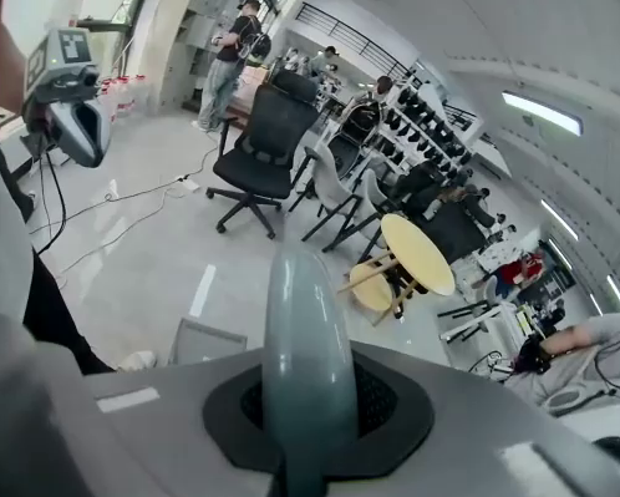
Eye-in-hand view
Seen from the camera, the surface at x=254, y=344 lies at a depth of 0.94 m.
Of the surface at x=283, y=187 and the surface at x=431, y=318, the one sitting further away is the surface at x=431, y=318.
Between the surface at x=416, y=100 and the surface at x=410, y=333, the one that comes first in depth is the surface at x=410, y=333.
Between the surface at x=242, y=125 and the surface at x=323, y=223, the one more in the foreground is the surface at x=323, y=223.
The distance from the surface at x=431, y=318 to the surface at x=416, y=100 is 3.00 m.
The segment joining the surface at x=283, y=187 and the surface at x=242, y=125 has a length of 2.22 m.
